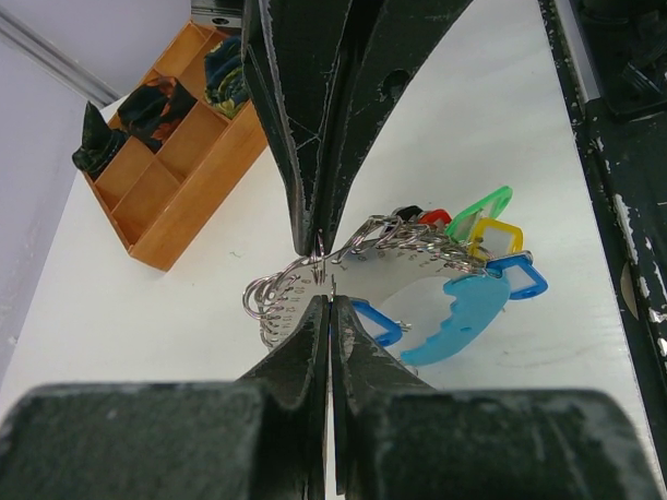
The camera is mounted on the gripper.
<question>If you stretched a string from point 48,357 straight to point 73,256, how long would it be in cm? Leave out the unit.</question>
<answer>14.4</answer>
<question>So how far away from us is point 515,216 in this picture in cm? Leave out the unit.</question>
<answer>29.2</answer>
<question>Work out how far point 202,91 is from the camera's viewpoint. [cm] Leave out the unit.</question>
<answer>52.3</answer>
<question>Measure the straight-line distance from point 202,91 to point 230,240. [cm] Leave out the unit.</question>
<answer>21.3</answer>
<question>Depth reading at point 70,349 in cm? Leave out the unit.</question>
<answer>50.8</answer>
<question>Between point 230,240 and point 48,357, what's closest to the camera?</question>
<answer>point 230,240</answer>
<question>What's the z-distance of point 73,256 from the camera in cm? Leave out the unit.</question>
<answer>59.7</answer>
